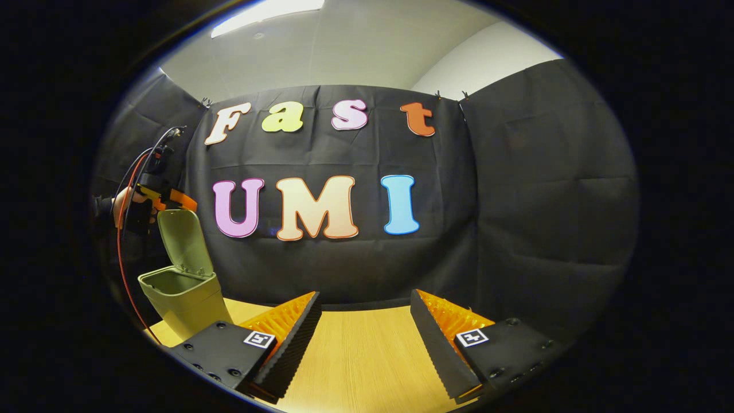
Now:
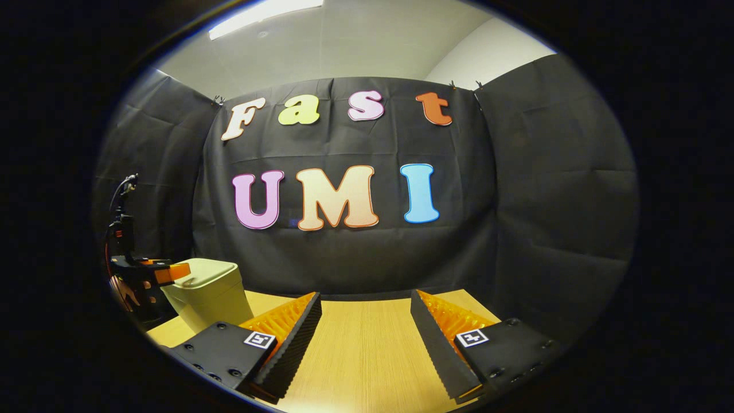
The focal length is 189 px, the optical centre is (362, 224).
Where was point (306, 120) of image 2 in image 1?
[289, 128]
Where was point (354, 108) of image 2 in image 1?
[337, 117]
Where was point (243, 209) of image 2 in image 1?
[223, 217]
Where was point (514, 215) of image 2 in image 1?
[495, 226]
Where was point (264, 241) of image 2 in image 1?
[242, 250]
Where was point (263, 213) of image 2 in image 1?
[242, 222]
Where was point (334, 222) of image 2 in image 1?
[313, 233]
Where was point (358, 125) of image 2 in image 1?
[340, 135]
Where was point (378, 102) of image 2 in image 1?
[362, 111]
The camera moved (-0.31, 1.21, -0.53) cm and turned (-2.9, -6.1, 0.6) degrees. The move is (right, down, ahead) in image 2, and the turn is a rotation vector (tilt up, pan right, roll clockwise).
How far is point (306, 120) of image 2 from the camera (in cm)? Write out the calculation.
Same point in image 1: (289, 128)
Lens distortion: too large to triangulate
Depth by eye ≈ 82.6 cm
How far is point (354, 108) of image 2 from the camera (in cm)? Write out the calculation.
Same point in image 1: (337, 117)
Lens distortion: too large to triangulate
Depth by eye ≈ 83.9 cm
